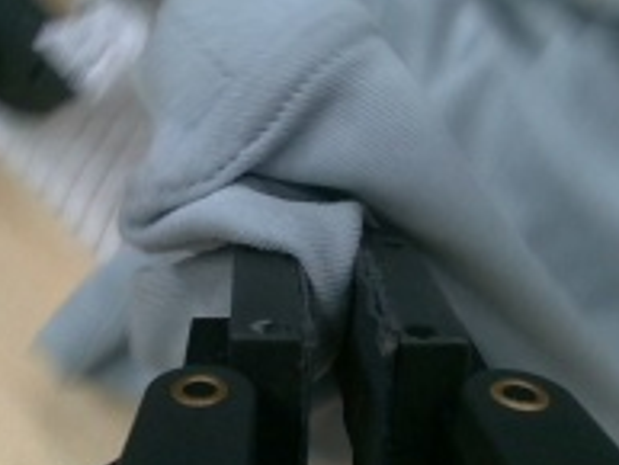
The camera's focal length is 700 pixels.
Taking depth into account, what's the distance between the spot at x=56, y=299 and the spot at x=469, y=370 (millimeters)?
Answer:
about 128 mm
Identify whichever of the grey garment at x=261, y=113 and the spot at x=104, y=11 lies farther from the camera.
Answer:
the spot at x=104, y=11
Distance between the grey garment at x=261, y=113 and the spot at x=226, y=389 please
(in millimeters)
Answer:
about 39 mm
